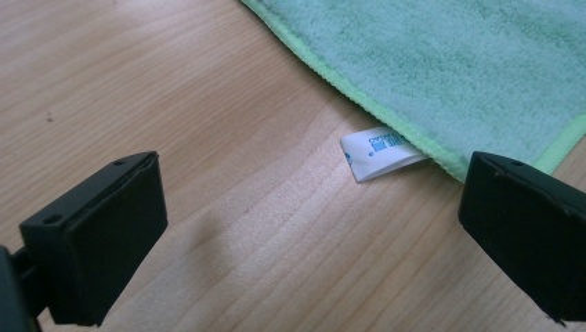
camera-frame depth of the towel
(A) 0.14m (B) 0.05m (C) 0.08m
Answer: (A)
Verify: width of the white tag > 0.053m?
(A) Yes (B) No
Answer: (B)
